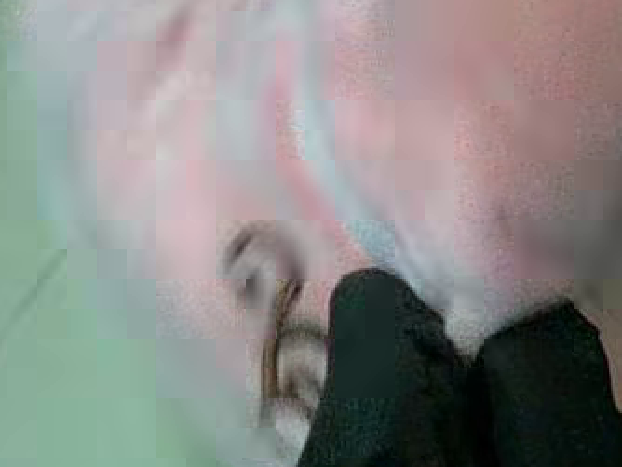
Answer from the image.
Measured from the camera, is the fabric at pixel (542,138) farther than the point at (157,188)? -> no
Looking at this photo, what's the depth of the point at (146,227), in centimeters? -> Looks like 14.2 centimeters.
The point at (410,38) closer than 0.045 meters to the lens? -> no
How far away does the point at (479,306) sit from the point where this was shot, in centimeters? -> It's 7.4 centimeters away.
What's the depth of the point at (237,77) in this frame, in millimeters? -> Around 123 millimeters.
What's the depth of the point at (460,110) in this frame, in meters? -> Close to 0.076 meters.
